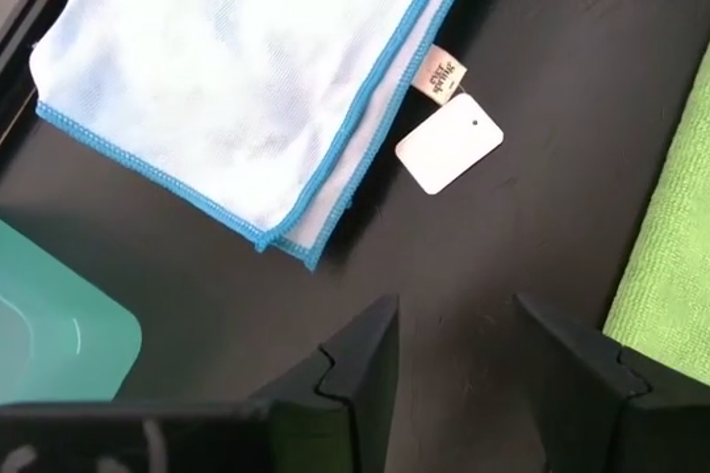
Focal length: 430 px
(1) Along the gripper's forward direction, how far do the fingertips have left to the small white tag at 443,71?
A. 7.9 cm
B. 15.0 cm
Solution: B
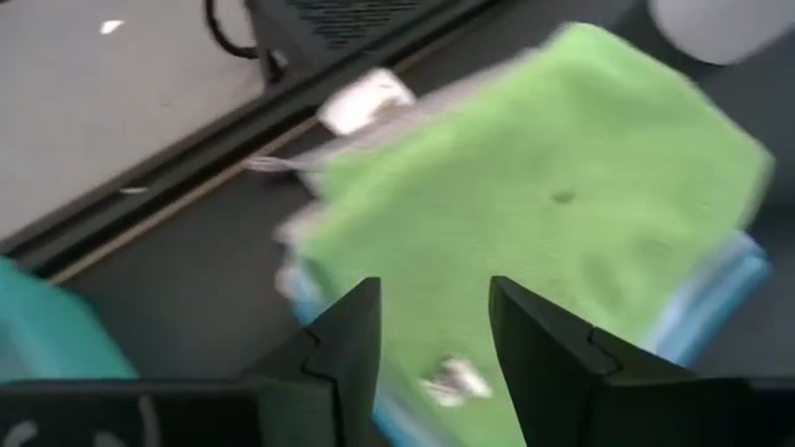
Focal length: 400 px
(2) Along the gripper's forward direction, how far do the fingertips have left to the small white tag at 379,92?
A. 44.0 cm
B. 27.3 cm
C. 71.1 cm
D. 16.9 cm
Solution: D
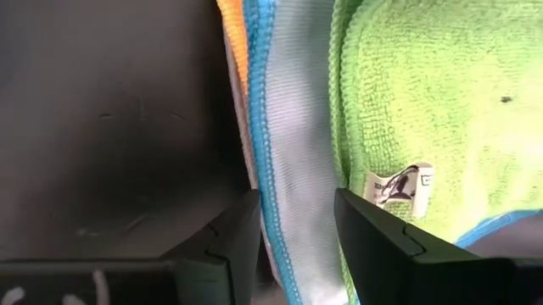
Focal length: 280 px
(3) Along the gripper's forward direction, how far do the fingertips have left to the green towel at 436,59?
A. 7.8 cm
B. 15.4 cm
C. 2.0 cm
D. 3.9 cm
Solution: D
